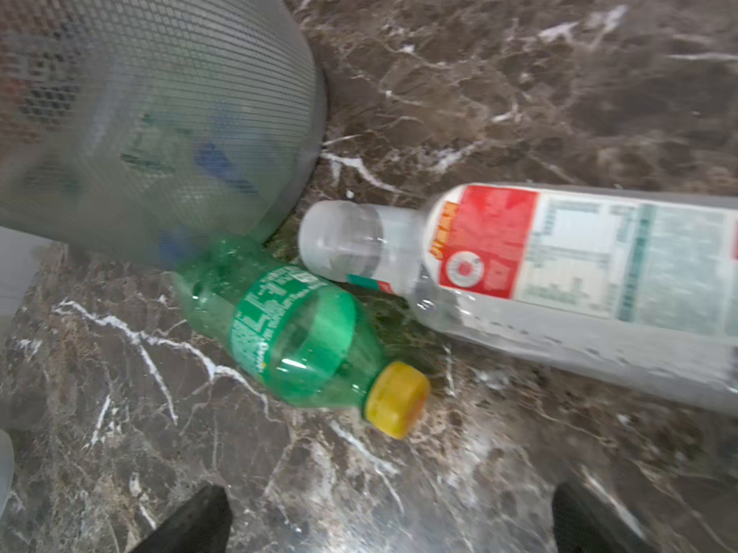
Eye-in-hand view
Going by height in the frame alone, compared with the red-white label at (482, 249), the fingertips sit lower.
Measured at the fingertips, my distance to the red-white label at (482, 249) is 9cm.
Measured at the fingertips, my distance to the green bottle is 9cm.
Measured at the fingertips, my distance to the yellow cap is 6cm.
